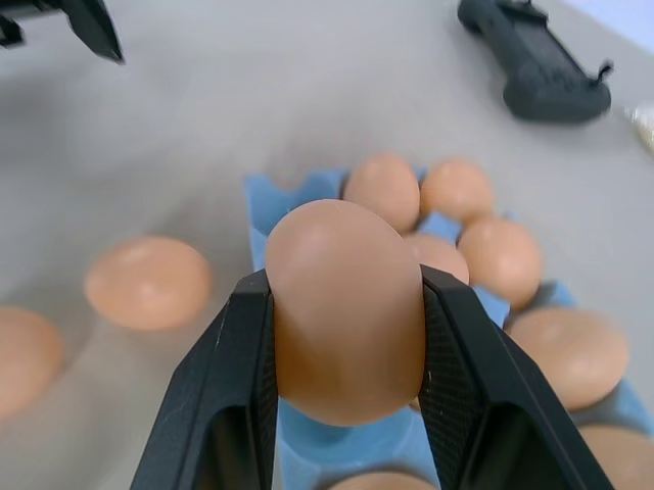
<question>Need to know if pixel x=19, y=330 is further from the camera than pixel x=309, y=309. Write 1 for yes and 0 for no.</question>
<answer>1</answer>
<question>Let me know the depth of pixel x=337, y=216.</question>
<answer>0.088 meters</answer>
<question>What depth would a depth sensor at the camera report for pixel x=97, y=283?</question>
<answer>0.159 meters</answer>
<question>In terms of depth, which comes first from the camera: pixel x=627, y=403 or pixel x=407, y=197?</question>
<answer>pixel x=627, y=403</answer>
